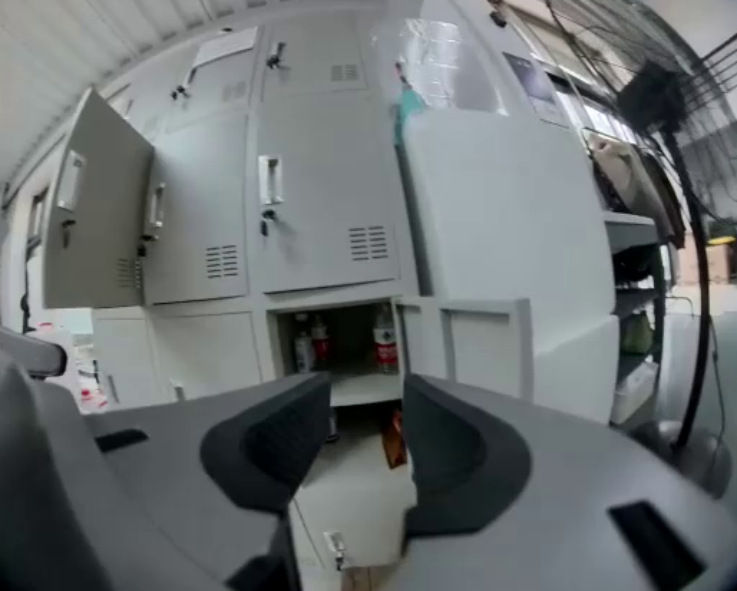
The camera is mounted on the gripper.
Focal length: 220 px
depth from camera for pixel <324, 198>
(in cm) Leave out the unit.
37.5
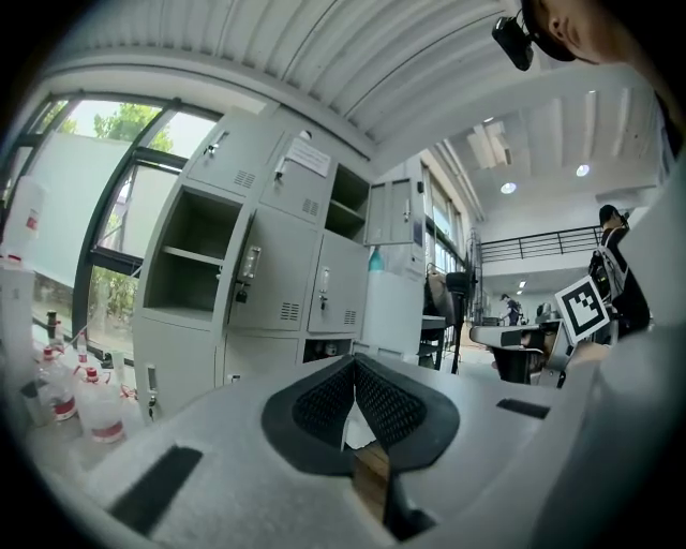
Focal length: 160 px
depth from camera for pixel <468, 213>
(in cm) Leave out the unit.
510.6
